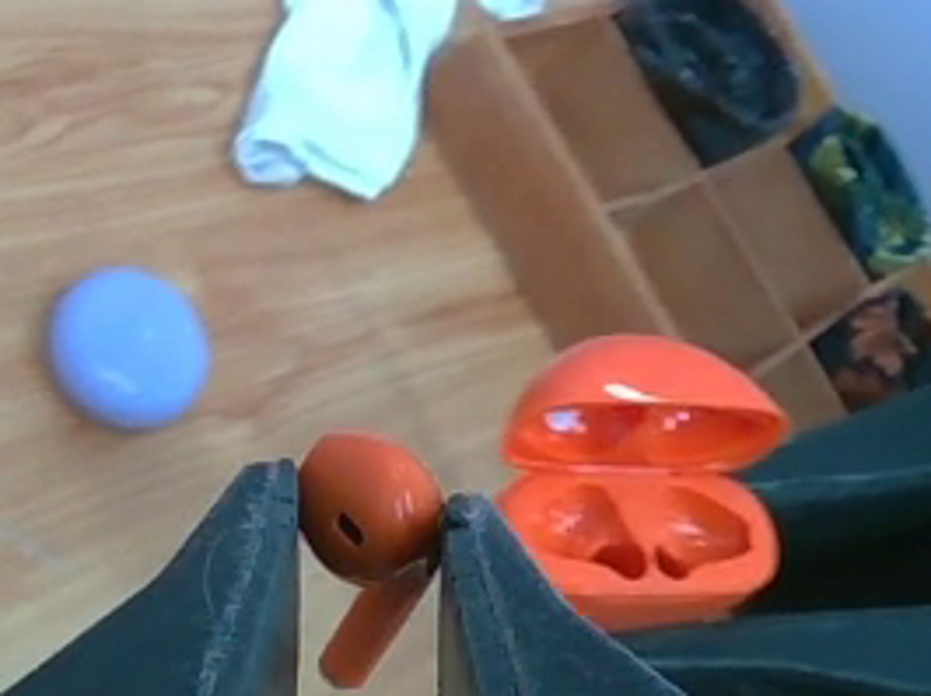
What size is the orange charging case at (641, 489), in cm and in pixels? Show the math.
True size: about 4.6 cm
Opposite edges: (631, 629), (653, 336)
Size in pixels = sqrt((653 - 631)^2 + (629 - 336)^2) = 294 px
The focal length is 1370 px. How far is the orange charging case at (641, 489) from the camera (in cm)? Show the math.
Depth = focal length * true size / size in pixels = 1370 * 4.6 / 294 = 21.4 cm
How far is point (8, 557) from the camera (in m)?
0.371
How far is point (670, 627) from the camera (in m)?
0.222
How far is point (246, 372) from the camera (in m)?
0.451
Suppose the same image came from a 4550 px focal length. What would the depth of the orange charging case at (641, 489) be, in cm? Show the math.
Depth = focal length * true size / size in pixels = 4550 * 4.6 / 294 = 71.2 cm
